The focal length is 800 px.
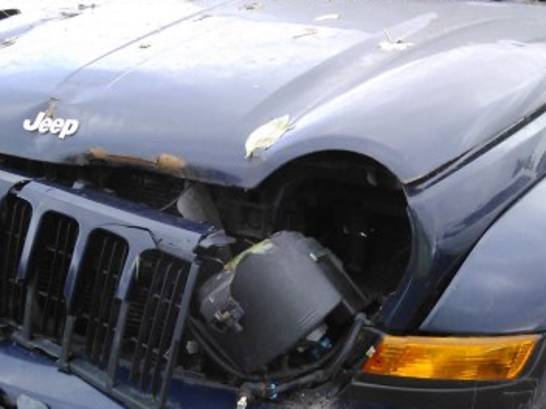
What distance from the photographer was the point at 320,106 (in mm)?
2018

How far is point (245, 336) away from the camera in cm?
179

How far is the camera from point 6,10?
410 inches

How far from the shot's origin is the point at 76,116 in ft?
6.84

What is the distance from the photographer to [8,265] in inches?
81.6

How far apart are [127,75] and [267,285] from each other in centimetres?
79

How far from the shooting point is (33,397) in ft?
6.09

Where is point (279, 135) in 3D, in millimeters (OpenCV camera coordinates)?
(15, -161, 1918)

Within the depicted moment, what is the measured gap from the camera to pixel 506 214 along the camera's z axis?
74.6 inches

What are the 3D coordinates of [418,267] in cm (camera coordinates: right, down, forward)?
(31, 14, 177)

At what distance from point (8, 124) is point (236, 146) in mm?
677

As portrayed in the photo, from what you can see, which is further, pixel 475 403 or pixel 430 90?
pixel 430 90

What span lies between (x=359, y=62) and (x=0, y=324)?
120 centimetres

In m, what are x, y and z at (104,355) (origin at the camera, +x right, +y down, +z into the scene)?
(-0.41, 0.37, 1.90)

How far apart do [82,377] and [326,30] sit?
4.30 feet

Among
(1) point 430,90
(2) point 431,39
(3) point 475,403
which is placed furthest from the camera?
(2) point 431,39

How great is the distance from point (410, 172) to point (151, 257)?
24.2 inches

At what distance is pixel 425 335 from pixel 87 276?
32.4 inches

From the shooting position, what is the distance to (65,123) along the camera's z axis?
2086 millimetres

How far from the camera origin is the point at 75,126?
207cm

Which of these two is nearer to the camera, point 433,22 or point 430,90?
point 430,90

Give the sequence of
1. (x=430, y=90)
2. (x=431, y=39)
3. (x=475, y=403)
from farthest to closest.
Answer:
(x=431, y=39)
(x=430, y=90)
(x=475, y=403)

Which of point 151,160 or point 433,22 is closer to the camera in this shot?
point 151,160
